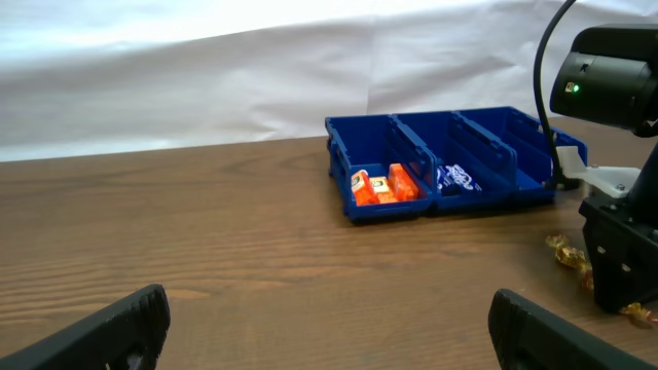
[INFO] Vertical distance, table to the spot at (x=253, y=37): 17.8 cm
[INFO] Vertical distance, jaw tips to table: 16.9 cm
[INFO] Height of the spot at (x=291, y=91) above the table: 9.1 cm
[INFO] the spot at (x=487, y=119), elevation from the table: 6.4 cm
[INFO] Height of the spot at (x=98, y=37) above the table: 18.6 cm
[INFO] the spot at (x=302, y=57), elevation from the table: 14.5 cm
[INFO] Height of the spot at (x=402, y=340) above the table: 0.0 cm
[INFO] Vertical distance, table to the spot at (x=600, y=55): 20.5 cm
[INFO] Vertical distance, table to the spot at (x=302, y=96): 8.1 cm
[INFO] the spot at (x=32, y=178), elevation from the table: 0.0 cm
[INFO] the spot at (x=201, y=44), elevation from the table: 17.0 cm
